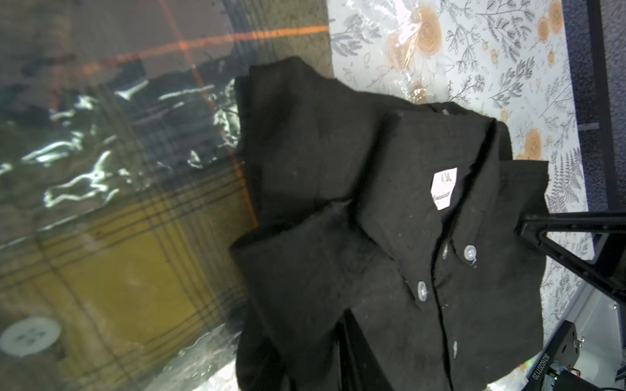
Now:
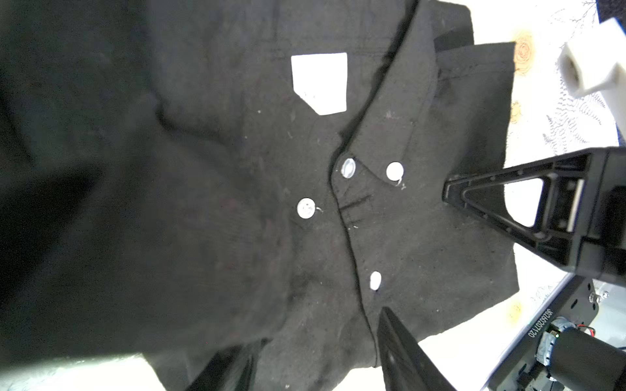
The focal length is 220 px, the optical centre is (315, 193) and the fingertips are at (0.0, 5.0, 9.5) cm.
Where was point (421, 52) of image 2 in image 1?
[492, 164]
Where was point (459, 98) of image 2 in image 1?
[514, 196]
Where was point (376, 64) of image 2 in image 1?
[467, 172]
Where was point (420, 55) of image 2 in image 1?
[492, 167]
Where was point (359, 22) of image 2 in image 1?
[465, 147]
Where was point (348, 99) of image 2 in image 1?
[451, 198]
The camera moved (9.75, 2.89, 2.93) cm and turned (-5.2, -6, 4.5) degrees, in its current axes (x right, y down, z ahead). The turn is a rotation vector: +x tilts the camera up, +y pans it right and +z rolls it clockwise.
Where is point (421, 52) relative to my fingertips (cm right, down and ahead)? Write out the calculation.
Same point in image 1: (492, 164)
Lens distortion: small
Corrected for the turn = (492, 164) rotated by (5.2, 6, -4.5) degrees = (534, 123)
Shift in x = 534 - 421 = 113 px
Pixels from centre = 534 - 315 = 219 px
Depth = (focal length * move right - pixels from centre * move ahead) / shift = (220 * 9.75 - 219 * 2.93) / 113 = (2145 - 641.67) / 113 = 1503.33 / 113 = 13.3 cm
Right of the camera: about 6.4 cm
Down from the camera: about -8.0 cm
From the fingertips = (right, down, depth) - fingertips = (6.4, -8.0, 13.3) - (0.0, 5.0, 9.5) = (6.4, -13.0, 3.8) cm
Is that point where the fingertips would close? no
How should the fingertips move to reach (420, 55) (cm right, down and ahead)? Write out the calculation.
Same point in image 1: (492, 167)
Lens distortion: small
Corrected for the turn = (492, 167) rotated by (5.2, 6, -4.5) degrees = (534, 126)
Shift in x = 534 - 420 = 114 px
Pixels from centre = 534 - 315 = 219 px
Depth = (focal length * move right - pixels from centre * move ahead) / shift = (220 * 9.75 - 219 * 2.93) / 114 = (2145 - 641.67) / 114 = 1503.33 / 114 = 13.2 cm
Right of the camera: about 6.2 cm
Down from the camera: about -7.8 cm
From the fingertips = (right, down, depth) - fingertips = (6.2, -7.8, 13.2) - (0.0, 5.0, 9.5) = (6.2, -12.8, 3.7) cm
Is that point where the fingertips would close? no
